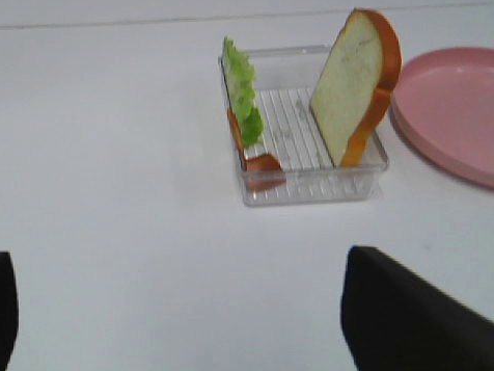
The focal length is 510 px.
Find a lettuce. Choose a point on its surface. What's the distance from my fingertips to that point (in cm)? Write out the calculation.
Where the fingertips would meet: pixel (177, 284), depth ≈ 12.1 cm
Lettuce: pixel (240, 74), depth ≈ 50.9 cm
Ahead = object depth - fingertip depth = 50.9 - 12.1 = 38.8 cm
Right of the fingertips ≈ 6.2 cm
Down from the fingertips ≈ -10.6 cm
Distance = sqrt(ahead^2 + right^2 + down^2) = sqrt(38.8^2 + 6.2^2 + (-10.6)^2) = 40.7 cm
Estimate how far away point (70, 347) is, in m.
0.397
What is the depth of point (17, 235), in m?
0.474
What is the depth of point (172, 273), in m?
0.440
